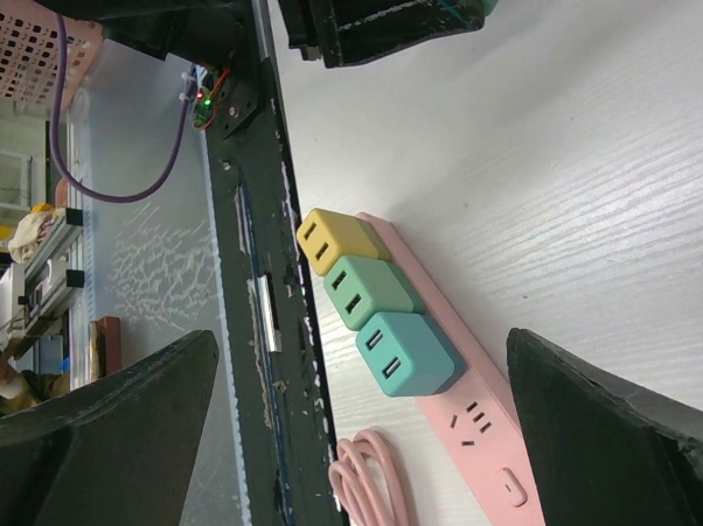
Is the teal plug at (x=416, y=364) to the left or right of the gripper in the image?
Right.

Looking across the image horizontally, which side of the pink socket strip are the gripper fingers on?
Left.

